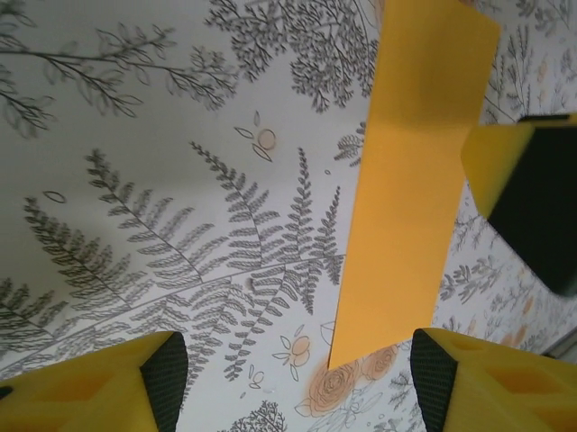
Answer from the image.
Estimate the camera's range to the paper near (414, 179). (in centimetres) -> Roughly 18.8 centimetres
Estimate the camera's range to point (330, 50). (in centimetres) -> Roughly 13.4 centimetres
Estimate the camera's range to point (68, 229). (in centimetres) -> Roughly 9.7 centimetres
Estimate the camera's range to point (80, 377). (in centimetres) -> Roughly 7.0 centimetres
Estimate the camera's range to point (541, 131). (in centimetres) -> Roughly 10.9 centimetres
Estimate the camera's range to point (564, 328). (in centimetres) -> Roughly 51.2 centimetres
